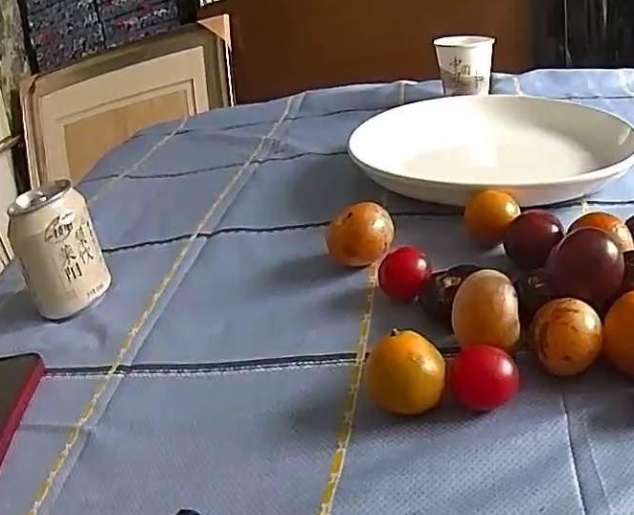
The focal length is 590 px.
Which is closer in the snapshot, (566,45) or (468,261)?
(468,261)

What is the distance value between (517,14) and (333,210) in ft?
3.88

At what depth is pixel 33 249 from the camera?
395mm

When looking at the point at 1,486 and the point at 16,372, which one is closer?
the point at 1,486

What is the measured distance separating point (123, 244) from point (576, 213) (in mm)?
384

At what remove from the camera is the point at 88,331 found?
40.3 cm

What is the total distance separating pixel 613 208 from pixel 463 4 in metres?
1.17

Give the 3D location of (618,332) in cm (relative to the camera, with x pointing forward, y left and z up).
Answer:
(25.2, -14.2, -3.3)

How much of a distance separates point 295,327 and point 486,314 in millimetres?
126

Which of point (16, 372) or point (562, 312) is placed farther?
point (16, 372)

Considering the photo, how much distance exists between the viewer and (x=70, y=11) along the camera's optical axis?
1.59 metres

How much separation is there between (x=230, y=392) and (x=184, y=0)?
1.53m

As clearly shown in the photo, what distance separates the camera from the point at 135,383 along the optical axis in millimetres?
337

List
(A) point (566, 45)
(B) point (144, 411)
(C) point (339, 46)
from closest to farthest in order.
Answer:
(B) point (144, 411), (A) point (566, 45), (C) point (339, 46)

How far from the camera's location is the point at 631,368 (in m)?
0.25

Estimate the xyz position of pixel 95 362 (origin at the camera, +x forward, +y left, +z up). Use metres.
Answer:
(0.368, 0.149, -0.063)

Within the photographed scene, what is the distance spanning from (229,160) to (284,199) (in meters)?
0.16

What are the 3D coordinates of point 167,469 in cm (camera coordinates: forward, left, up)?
(26.7, 7.6, -9.8)

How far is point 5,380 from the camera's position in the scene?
357 millimetres

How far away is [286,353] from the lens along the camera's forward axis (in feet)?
1.09

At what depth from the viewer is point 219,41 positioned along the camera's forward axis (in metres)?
1.47

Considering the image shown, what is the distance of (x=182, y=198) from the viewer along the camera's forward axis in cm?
58.1

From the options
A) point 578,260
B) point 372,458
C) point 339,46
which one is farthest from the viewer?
point 339,46
